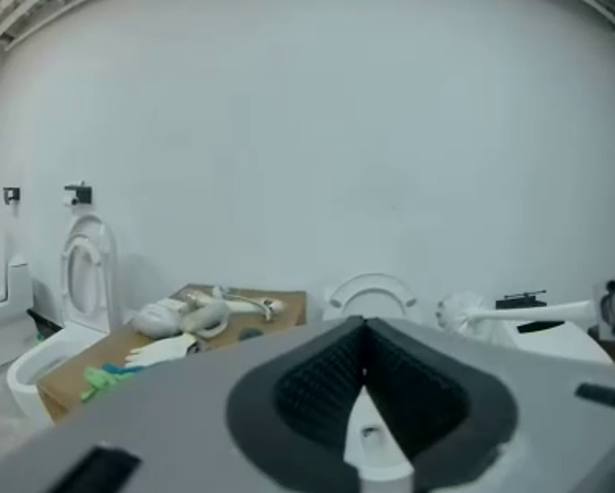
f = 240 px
depth at the spot at pixel (x=332, y=239): 104 centimeters
depth at the spot at pixel (x=515, y=275): 95 centimeters
depth at the spot at pixel (x=146, y=201): 116 centimeters
